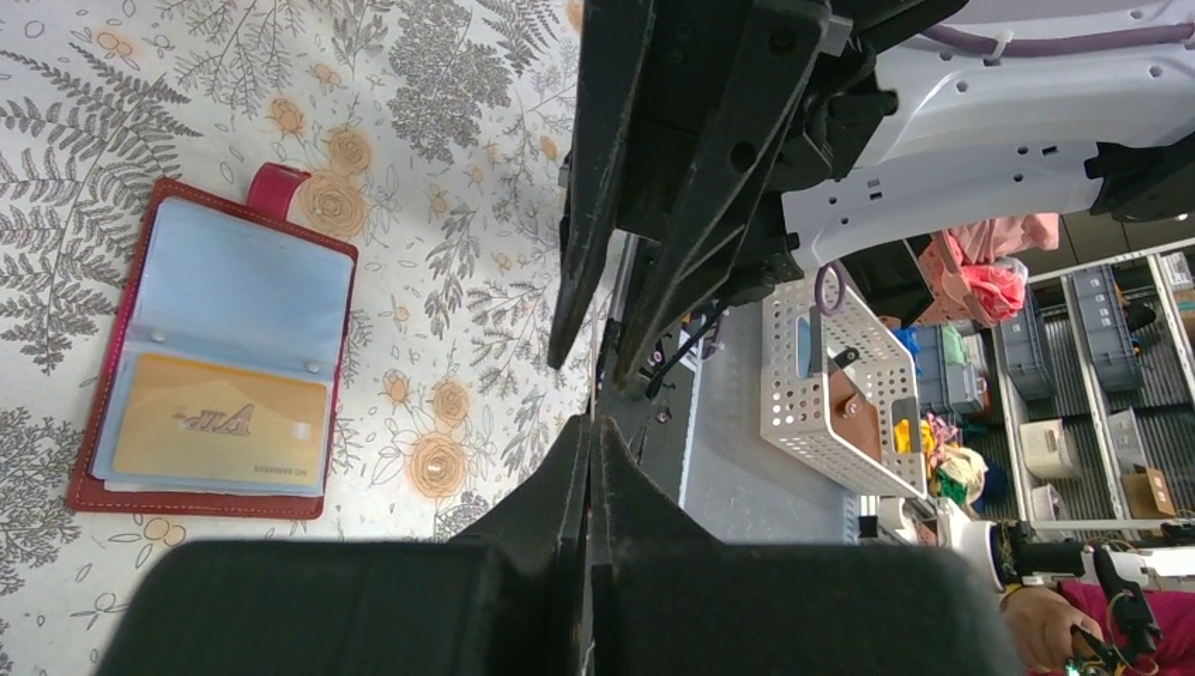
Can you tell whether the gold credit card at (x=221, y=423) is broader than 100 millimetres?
No.
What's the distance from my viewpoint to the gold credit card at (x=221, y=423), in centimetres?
28.7 centimetres.
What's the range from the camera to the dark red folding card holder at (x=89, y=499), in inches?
9.9 inches.
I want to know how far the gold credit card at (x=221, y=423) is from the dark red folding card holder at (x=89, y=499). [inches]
2.2 inches.
